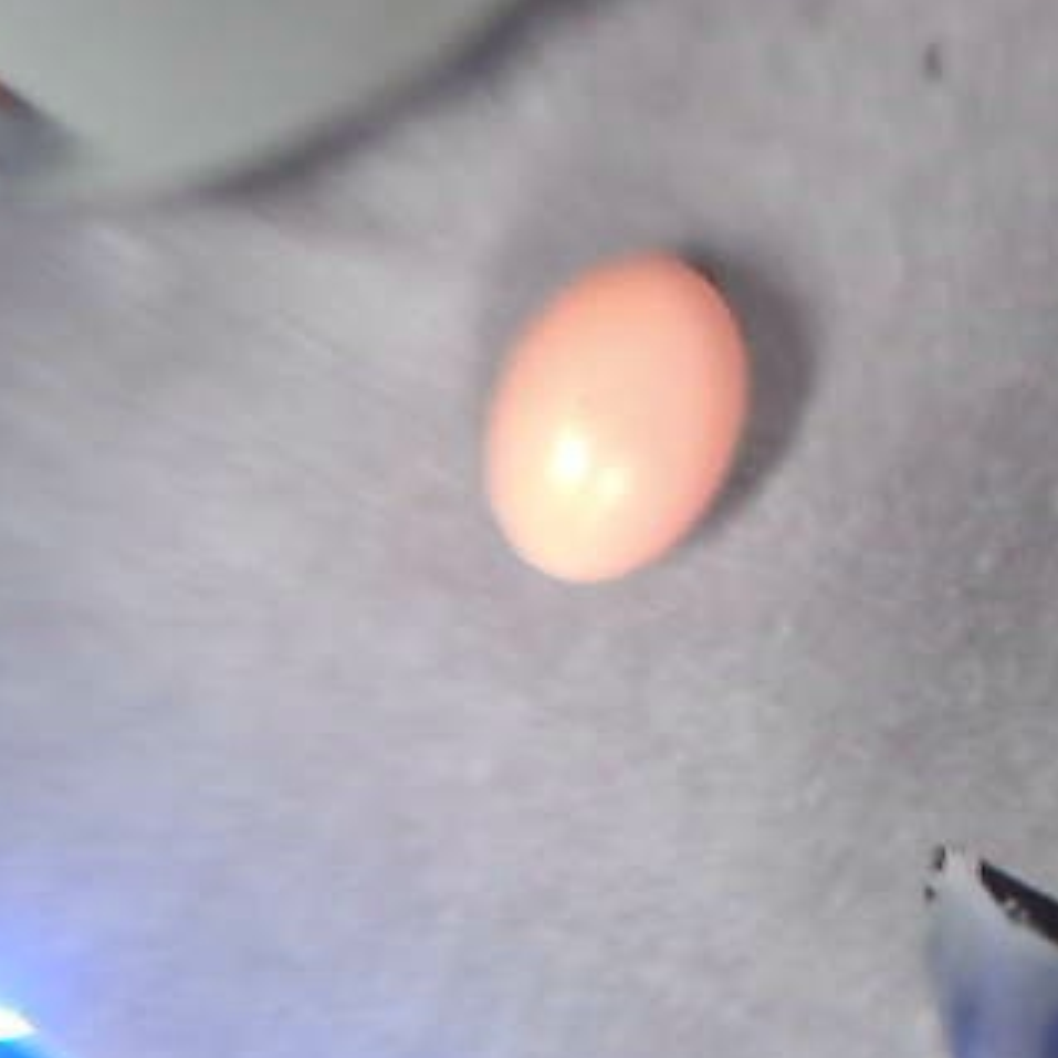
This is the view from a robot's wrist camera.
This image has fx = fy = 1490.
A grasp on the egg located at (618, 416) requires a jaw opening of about 1.8 inches.
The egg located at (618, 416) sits 10.1 inches from the camera.
